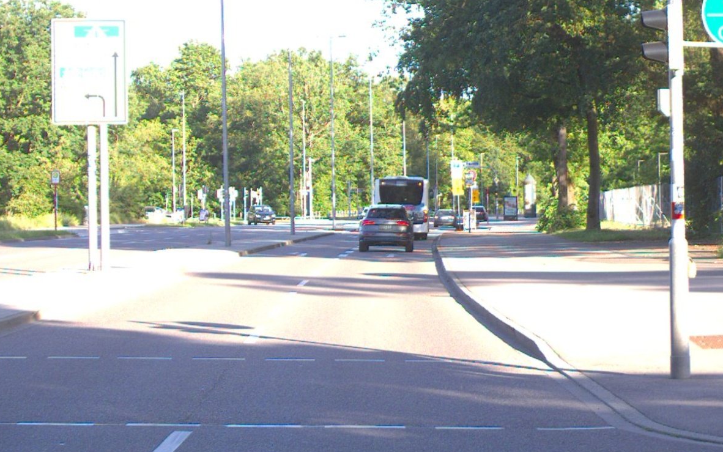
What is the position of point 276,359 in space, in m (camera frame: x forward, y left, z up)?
(20.70, 0.84, -1.31)

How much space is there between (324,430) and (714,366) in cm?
619

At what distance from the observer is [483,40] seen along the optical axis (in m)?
70.8

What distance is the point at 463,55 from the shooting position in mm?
72943

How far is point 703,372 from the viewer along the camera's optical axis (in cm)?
1770

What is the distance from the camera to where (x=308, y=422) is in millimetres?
14620

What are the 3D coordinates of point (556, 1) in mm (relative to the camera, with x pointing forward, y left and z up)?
(68298, -6376, 7282)

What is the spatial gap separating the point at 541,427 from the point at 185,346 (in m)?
8.76

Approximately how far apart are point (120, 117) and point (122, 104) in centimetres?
27

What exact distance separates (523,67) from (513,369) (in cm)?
5925

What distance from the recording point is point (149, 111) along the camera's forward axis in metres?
42.1

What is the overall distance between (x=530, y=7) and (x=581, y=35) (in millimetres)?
5908

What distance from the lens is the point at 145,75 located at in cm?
4239

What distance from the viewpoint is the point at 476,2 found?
73.8m

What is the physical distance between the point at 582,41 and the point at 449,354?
5201cm

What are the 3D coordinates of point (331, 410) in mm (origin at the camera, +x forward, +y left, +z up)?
(15572, 226, -1359)

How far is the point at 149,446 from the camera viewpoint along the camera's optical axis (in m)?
12.9

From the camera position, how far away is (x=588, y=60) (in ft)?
242
